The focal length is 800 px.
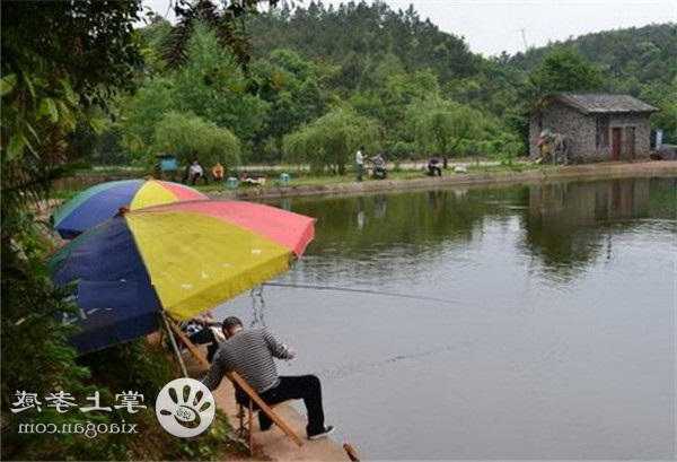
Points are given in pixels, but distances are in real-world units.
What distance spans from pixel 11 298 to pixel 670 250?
595 inches

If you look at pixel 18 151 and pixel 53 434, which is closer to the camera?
pixel 18 151

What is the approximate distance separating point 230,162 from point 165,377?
2792 centimetres

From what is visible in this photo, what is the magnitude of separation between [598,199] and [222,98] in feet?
64.0

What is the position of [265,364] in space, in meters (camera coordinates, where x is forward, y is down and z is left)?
(6.77, 1.12, 0.61)

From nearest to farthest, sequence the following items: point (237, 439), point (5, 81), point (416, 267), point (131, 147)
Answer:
point (5, 81)
point (131, 147)
point (237, 439)
point (416, 267)

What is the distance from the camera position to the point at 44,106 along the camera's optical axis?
3393 mm

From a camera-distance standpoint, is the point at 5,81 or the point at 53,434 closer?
the point at 5,81

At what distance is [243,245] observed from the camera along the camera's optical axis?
6656mm

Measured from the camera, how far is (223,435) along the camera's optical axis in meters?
6.69

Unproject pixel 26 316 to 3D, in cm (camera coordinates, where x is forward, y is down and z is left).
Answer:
(421, 45, 163)

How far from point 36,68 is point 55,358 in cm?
169

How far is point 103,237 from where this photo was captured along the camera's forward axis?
268 inches

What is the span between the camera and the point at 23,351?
14.0 ft

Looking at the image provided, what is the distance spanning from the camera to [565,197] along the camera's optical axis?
29031 mm

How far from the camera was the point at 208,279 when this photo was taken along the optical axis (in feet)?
20.8

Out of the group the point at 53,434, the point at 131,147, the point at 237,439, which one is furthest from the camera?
the point at 237,439

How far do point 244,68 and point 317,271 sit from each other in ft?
34.9

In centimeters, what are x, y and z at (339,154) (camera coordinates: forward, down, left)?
(3812, -364, -3)

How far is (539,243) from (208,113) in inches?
959

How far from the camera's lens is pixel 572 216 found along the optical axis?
74.9 ft

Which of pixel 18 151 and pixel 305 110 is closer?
pixel 18 151

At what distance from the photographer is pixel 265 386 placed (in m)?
6.75
